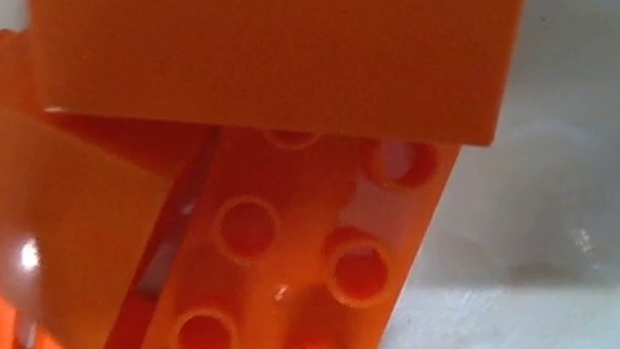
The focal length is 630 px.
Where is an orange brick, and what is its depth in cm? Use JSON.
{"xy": [306, 230], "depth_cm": 8.1}
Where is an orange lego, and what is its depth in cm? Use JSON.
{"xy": [271, 8], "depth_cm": 5.9}
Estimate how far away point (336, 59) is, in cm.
6.1
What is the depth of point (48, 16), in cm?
6.3
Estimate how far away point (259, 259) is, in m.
0.081
